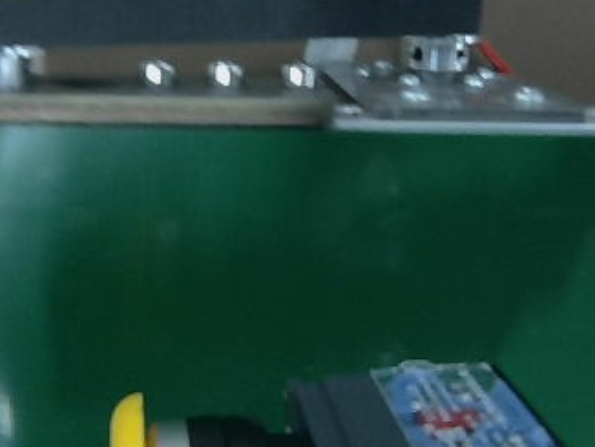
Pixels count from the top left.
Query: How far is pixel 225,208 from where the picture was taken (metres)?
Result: Looks like 0.169 metres.
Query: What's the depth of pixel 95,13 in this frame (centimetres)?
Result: Depth: 16.1 centimetres.
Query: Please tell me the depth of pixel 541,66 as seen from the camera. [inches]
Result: About 9.7 inches from the camera.
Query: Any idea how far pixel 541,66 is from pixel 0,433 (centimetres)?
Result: My estimate is 17.4 centimetres.
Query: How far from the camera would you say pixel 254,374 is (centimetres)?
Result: About 18.3 centimetres from the camera.
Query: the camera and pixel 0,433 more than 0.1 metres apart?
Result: yes
